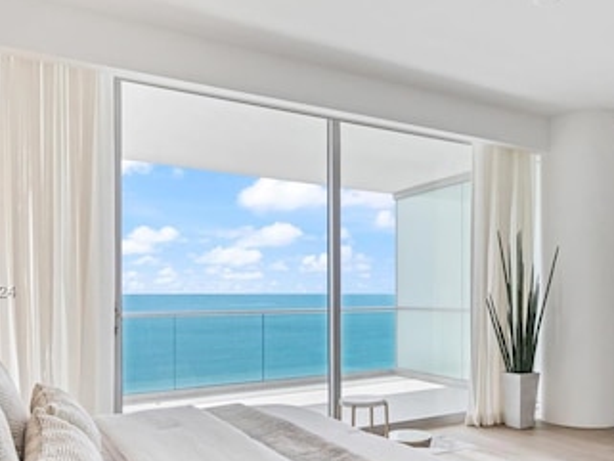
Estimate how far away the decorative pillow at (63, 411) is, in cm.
194.9
